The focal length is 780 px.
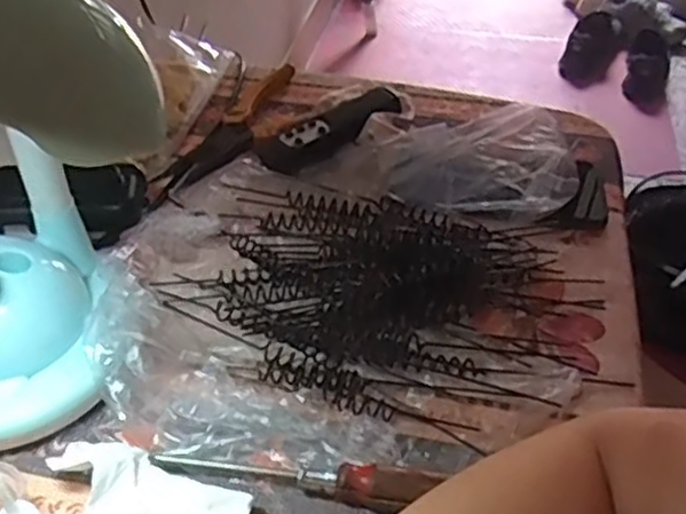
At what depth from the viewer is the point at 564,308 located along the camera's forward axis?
48.5 cm

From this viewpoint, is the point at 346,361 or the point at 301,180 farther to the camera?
the point at 301,180

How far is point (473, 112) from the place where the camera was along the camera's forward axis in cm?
66.0

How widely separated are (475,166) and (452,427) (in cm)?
19.5

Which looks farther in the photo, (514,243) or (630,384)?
(514,243)

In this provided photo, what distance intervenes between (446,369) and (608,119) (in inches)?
77.45

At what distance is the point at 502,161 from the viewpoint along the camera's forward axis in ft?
1.727

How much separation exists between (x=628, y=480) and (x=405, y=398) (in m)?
0.144

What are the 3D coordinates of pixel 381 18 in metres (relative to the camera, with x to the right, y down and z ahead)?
(0.134, -0.822, 2.701)

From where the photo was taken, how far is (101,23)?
0.202 m

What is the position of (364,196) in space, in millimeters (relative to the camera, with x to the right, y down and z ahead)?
(15, -43, 554)

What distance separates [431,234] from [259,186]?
12.8 cm

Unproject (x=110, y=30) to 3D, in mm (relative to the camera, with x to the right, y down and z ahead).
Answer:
(-61, -60, 205)

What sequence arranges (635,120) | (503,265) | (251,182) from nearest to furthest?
(503,265) → (251,182) → (635,120)

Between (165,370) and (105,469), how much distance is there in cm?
8.1

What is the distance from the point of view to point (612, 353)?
464mm

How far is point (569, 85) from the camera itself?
2346 mm

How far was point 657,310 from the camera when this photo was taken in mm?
626

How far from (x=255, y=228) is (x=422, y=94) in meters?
0.228

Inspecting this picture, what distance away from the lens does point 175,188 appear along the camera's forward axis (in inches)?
22.25

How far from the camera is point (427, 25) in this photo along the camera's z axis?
2664 mm

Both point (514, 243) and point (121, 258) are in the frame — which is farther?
point (514, 243)

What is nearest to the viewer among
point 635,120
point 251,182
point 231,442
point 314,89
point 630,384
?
point 231,442
